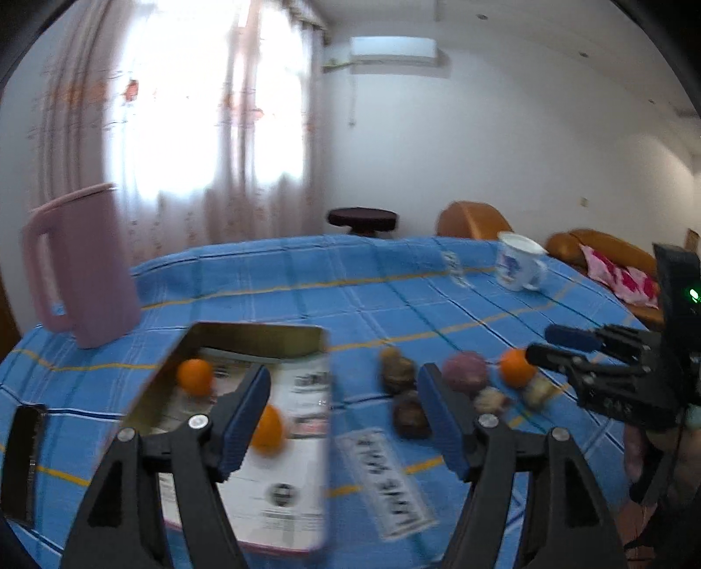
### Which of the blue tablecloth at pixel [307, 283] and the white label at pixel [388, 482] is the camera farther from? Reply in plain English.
Farther: the blue tablecloth

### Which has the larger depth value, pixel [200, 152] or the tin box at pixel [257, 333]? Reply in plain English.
My answer is pixel [200, 152].

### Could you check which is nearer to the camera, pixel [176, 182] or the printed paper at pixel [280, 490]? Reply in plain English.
The printed paper at pixel [280, 490] is the nearer one.

